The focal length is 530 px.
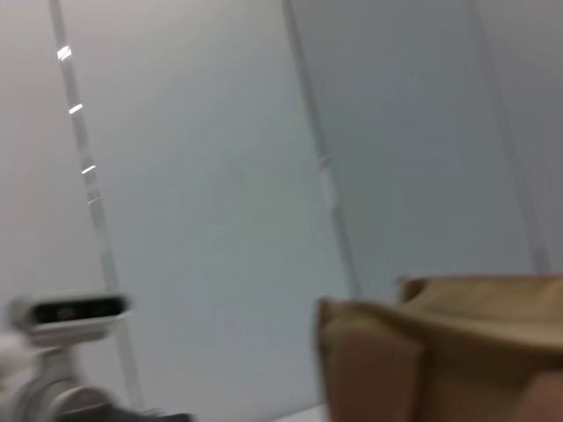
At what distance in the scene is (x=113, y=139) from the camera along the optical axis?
888 mm

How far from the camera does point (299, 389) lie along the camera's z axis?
93.7 centimetres

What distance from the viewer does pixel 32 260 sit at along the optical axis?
0.82 meters

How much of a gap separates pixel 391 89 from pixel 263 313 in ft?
1.43

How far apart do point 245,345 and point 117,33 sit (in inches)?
22.55

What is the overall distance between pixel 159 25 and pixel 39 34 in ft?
0.64

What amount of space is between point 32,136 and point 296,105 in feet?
1.49

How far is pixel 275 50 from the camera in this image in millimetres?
996

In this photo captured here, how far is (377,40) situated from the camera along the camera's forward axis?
0.84 metres

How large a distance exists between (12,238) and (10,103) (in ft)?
0.70

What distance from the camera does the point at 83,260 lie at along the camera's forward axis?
33.34 inches

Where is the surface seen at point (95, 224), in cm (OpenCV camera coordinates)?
(-30.9, 2.0, 86.2)

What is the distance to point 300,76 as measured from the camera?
3.308ft

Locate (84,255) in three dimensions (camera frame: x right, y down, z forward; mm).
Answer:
(-320, 68, 848)

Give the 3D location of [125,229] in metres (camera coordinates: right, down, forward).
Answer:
(-0.266, 0.027, 0.876)

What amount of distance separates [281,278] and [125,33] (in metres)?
0.50

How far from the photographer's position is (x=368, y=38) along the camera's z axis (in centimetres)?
85.2

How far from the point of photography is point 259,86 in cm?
97.7
